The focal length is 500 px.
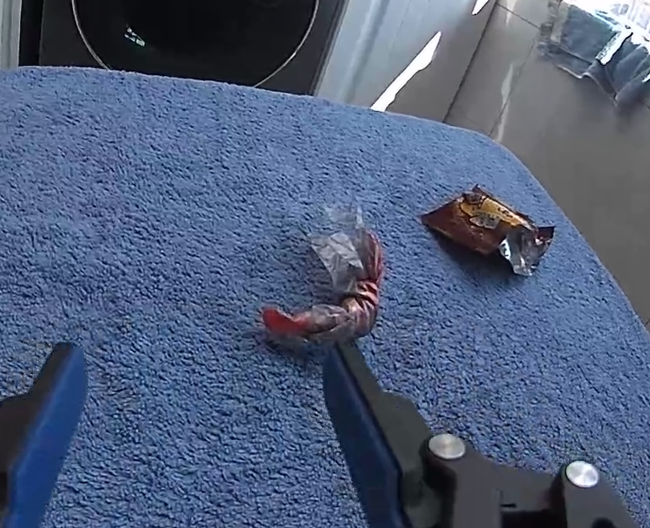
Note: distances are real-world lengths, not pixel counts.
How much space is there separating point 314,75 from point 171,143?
78.9 cm

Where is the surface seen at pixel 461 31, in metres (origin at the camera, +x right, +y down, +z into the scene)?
(0.374, -0.565, 1.121)

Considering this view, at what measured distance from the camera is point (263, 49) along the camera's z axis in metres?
0.939

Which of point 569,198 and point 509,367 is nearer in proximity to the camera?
point 509,367

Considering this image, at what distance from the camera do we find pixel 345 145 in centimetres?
43.0

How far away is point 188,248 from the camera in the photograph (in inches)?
10.82

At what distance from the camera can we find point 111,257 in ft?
0.802

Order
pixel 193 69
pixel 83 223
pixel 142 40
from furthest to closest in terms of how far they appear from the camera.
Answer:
1. pixel 193 69
2. pixel 142 40
3. pixel 83 223

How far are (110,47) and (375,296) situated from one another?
0.830 m

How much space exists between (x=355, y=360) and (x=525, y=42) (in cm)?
117.4

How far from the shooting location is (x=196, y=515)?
0.171 meters

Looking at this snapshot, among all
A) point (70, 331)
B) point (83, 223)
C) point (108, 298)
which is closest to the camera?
point (70, 331)

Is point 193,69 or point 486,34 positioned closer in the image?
point 193,69

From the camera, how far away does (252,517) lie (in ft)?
0.591

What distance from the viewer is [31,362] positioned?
18.4cm

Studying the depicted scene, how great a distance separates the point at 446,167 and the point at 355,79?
28.90 inches

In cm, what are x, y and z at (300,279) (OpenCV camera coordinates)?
(-1.4, 0.9, 28.9)

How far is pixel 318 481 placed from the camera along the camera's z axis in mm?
203

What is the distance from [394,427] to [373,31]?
1.114 meters

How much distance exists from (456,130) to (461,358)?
355 mm

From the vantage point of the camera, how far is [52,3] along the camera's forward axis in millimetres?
720

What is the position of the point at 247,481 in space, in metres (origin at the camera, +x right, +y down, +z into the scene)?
(-0.028, 0.091, 0.190)

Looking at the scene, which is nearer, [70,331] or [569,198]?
[70,331]
